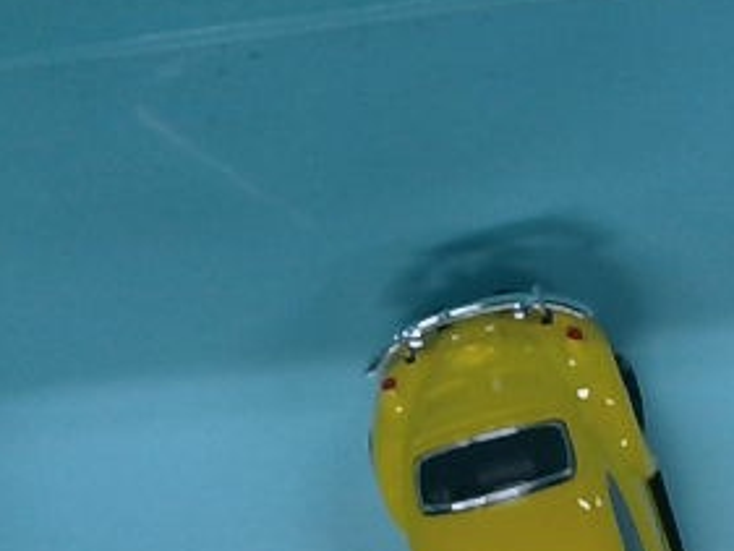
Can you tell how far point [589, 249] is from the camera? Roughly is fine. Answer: 0.21 m.
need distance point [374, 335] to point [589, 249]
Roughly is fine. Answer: 0.04 m.
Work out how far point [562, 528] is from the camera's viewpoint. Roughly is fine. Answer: 0.19 m.
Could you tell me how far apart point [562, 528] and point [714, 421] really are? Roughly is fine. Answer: 0.04 m.
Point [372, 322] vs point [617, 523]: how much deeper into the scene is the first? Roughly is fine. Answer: 0.03 m.
